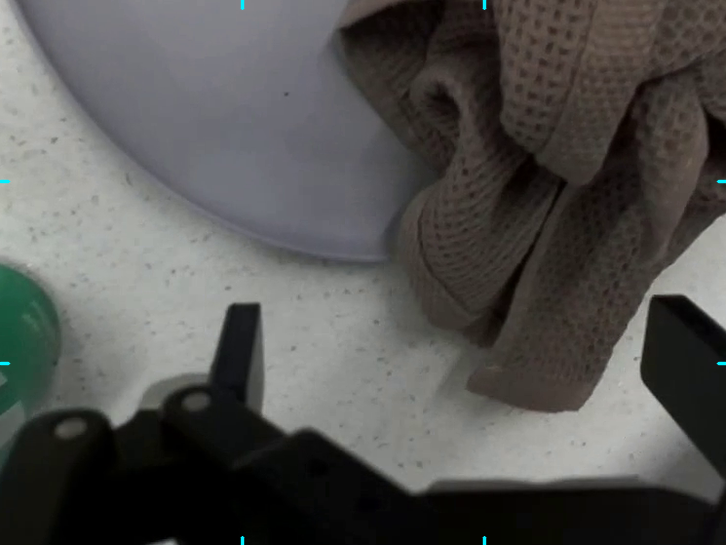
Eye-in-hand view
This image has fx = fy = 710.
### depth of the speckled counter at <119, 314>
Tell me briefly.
Estimated at 28 cm.

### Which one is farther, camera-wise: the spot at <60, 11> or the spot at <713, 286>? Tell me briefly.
That's the spot at <713, 286>.

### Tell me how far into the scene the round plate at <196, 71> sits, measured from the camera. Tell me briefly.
Roughly 24 cm from the viewpoint.

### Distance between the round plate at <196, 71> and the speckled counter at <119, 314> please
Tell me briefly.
Roughly 10 cm in a straight line.

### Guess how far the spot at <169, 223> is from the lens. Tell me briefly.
I'd say 27 cm.

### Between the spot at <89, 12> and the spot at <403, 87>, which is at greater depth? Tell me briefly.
The spot at <403, 87> is deeper.

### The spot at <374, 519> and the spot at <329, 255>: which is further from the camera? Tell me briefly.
Probably the spot at <329, 255>.

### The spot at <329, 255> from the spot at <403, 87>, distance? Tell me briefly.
About 7 cm apart.

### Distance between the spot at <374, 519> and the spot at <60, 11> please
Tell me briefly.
I get 20 cm.

